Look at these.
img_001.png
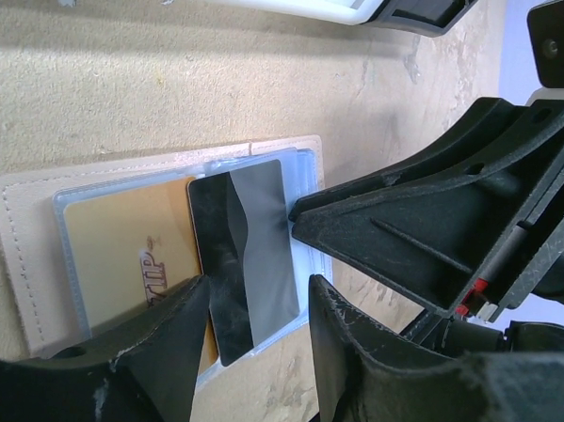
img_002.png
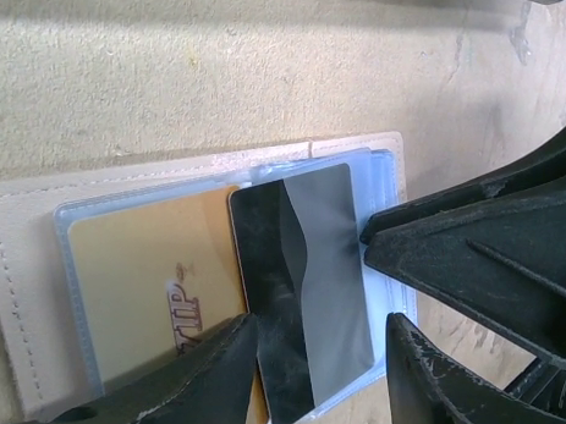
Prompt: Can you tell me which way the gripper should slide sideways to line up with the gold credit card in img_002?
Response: Left.

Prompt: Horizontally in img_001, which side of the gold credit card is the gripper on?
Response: Right.

